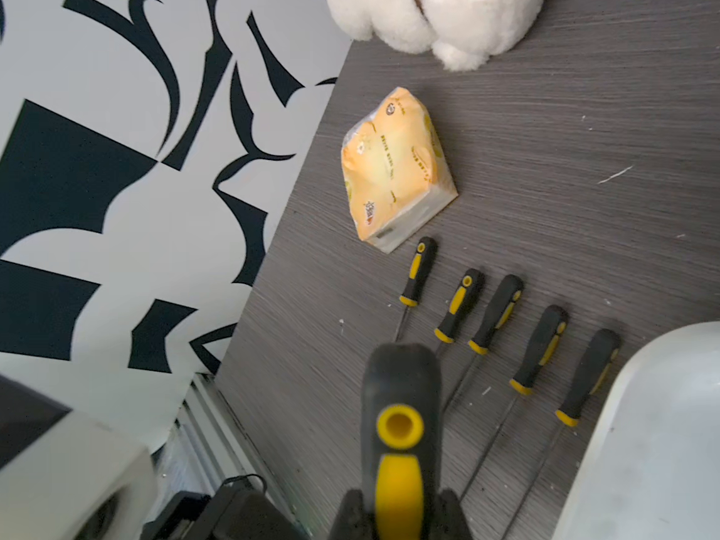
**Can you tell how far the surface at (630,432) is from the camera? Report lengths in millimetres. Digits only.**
192

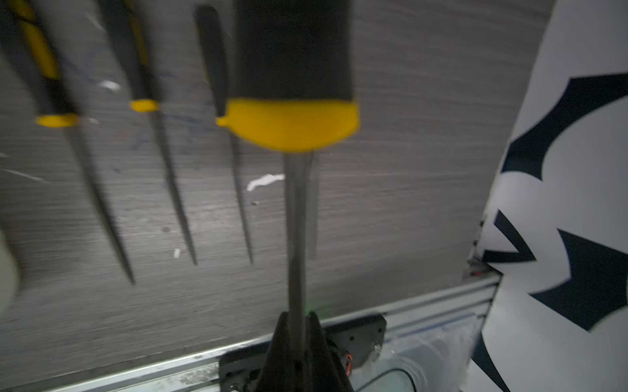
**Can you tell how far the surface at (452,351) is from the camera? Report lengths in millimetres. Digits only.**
338

